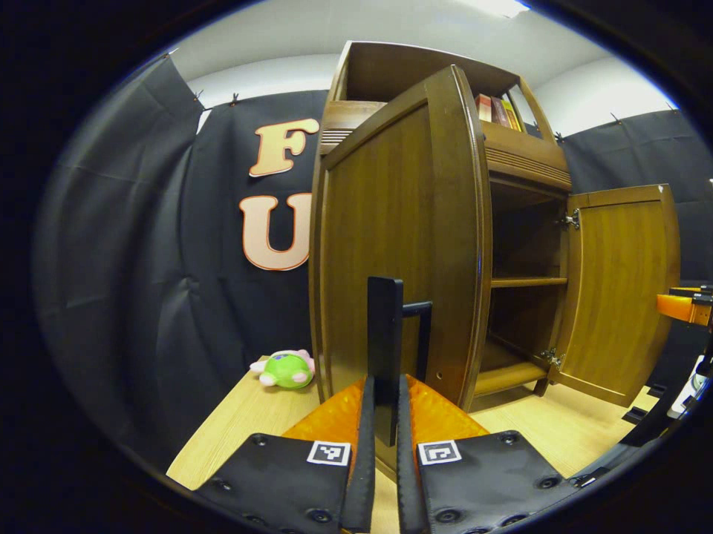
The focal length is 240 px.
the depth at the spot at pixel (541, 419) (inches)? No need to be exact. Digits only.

13

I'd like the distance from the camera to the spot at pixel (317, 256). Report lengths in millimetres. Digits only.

377

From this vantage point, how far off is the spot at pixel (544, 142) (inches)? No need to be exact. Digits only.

14

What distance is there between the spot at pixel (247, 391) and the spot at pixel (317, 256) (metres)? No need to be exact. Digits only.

0.54

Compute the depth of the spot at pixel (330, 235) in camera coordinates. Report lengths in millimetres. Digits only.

350

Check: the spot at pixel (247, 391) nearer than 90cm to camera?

yes

